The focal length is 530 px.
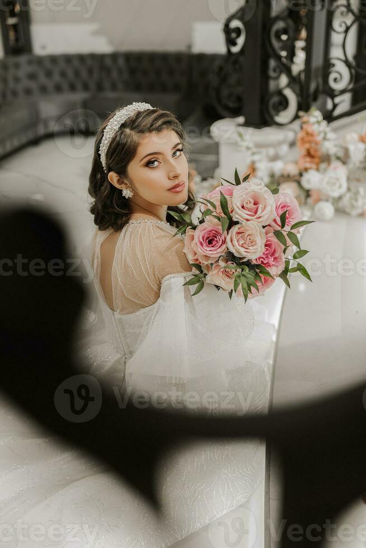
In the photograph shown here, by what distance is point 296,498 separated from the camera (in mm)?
1384

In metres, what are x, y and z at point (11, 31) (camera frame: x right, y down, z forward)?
(-2.27, -3.21, 6.99)

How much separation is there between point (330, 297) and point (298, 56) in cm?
195

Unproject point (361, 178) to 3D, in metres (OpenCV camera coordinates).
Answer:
(0.96, -0.51, 2.84)

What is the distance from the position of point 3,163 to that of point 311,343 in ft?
15.9

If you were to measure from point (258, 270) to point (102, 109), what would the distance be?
5.67 metres

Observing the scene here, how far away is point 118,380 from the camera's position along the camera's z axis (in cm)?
158

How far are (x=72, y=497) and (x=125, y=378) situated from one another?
13.5 inches

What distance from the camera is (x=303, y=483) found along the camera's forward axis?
1.36 metres

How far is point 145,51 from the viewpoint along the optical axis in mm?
6730

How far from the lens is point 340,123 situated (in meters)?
3.18

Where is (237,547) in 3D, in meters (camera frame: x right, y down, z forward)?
(0.14, 0.72, 1.39)

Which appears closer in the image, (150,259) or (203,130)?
(150,259)

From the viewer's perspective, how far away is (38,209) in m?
1.80

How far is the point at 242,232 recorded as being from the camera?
126 cm

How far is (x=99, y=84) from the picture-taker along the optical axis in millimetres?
6965

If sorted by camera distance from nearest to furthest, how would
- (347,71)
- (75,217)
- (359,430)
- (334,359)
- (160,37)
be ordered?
(359,430), (334,359), (75,217), (347,71), (160,37)

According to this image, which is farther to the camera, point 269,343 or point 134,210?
point 269,343

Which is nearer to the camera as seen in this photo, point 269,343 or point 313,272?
point 269,343

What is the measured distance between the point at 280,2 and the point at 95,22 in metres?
4.57

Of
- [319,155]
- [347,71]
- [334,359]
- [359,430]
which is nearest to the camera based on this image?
[359,430]

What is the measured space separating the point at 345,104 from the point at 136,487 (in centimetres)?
480

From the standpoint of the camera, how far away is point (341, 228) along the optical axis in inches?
106
